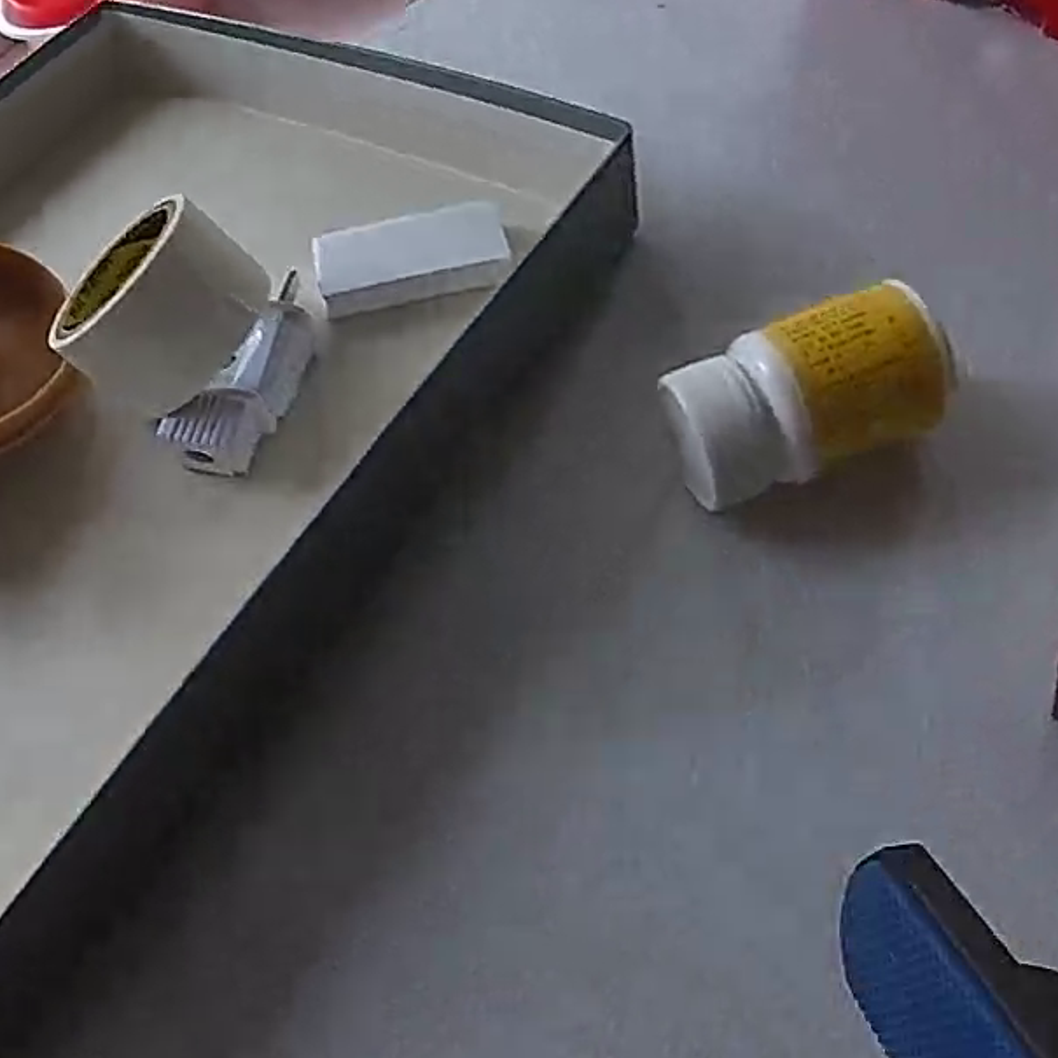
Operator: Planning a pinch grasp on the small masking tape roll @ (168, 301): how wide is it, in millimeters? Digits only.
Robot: 46
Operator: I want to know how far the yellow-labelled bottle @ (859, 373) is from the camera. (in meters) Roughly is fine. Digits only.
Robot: 0.21
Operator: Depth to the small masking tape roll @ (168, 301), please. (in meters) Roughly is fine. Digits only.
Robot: 0.23
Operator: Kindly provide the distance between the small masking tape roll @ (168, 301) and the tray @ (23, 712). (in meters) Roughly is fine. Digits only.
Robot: 0.10
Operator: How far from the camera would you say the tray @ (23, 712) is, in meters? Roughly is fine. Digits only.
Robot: 0.24
